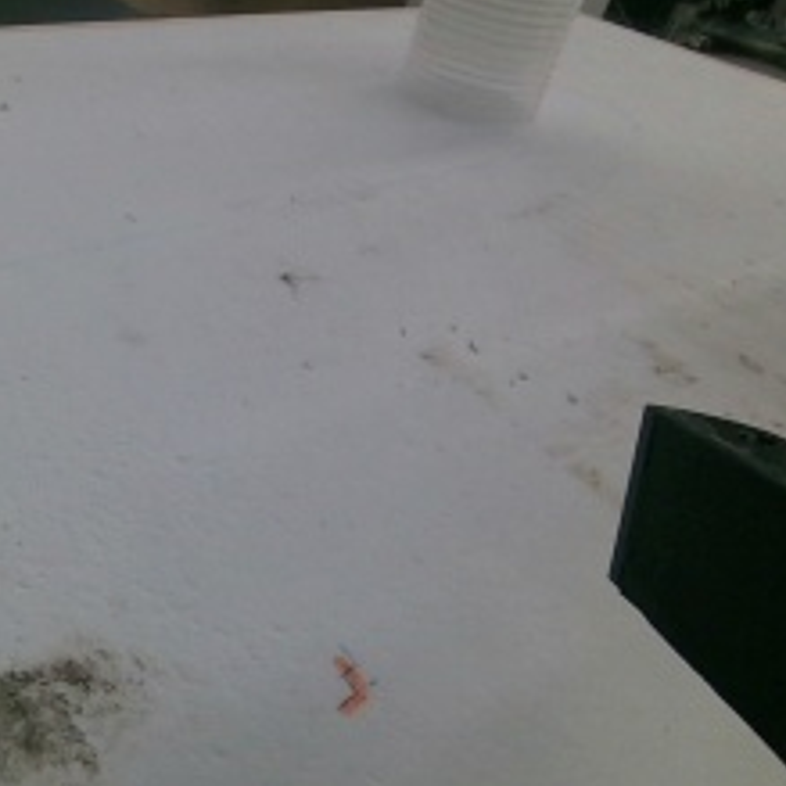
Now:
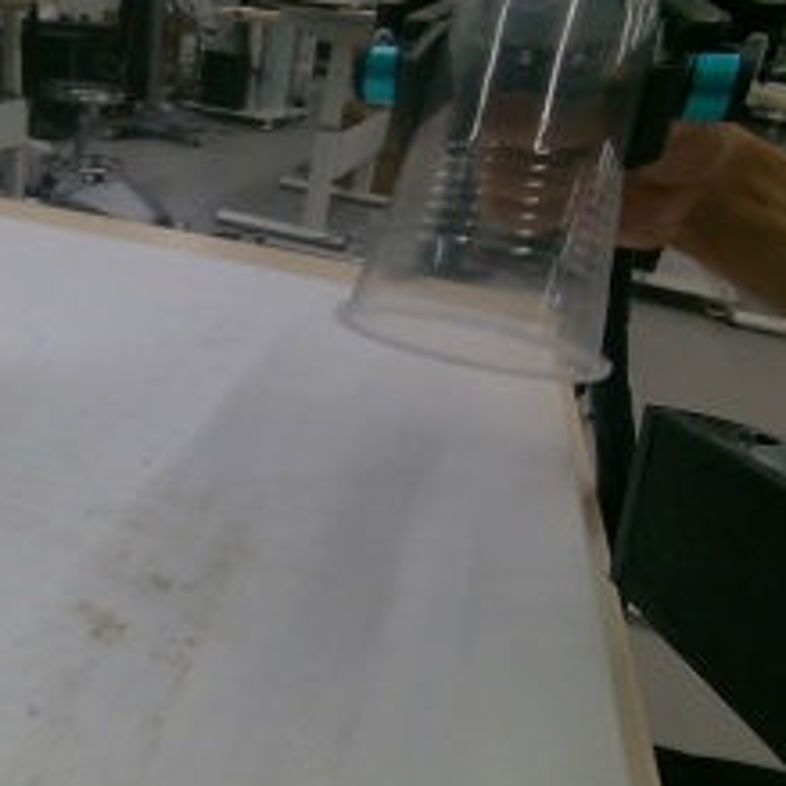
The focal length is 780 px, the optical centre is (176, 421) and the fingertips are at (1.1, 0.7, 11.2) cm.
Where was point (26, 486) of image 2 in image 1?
[597, 232]
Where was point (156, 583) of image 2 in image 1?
[742, 360]
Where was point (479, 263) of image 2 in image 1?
out of view
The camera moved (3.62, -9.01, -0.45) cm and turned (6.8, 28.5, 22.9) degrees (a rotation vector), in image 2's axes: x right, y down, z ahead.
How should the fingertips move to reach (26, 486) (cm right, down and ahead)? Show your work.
Same point in image 1: (597, 232)
Lens distortion: small
Without the rotation = (597, 232) rotated by (-6.8, -28.5, -22.9) degrees = (105, 283)
Shift in y = 283 - 486 = -203 px
Pixels from centre = 283 - 421 = -138 px
Depth = (focal length · move down - pixels from centre · move ahead) / shift = (780 · (-9.01) - (-138) · (-0.45)) / (-203) = (-7027.8 - 62.1) / (-203) = -7089.9 / (-203) = 34.9 cm
Right of the camera = (x - centre x) · depth / focal length = (26 - 176) · 34.9 / 780 = -6.7 cm
Down from the camera = (y - centre y) · depth / focal length = (486 - 421) · 34.9 / 780 = 2.9 cm
Offset = (right, down, depth) - fingertips = (-6.7, 2.9, 34.9) - (1.1, 0.7, 11.2) = (-7.8, 2.2, 23.7) cm
Between the fingers? no
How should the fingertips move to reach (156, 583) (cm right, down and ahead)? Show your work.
Same point in image 1: (742, 360)
Lens distortion: small
Without the rotation = (742, 360) rotated by (-6.8, -28.5, -22.9) degrees = (247, 348)
Shift in y = 348 - 583 = -235 px
Pixels from centre = 348 - 421 = -73 px
Depth = (focal length · move down - pixels from centre · move ahead) / shift = (780 · (-9.01) - (-73) · (-0.45)) / (-235) = (-7027.8 - 32.85) / (-235) = -7060.65 / (-235) = 30.0 cm
Right of the camera = (x - centre x) · depth / focal length = (156 - 176) · 30.0 / 780 = -0.8 cm
Down from the camera = (y - centre y) · depth / focal length = (583 - 421) · 30.0 / 780 = 6.2 cm
Offset = (right, down, depth) - fingertips = (-0.8, 6.2, 30.0) - (1.1, 0.7, 11.2) = (-1.9, 5.5, 18.8) cm
Between the fingers? no
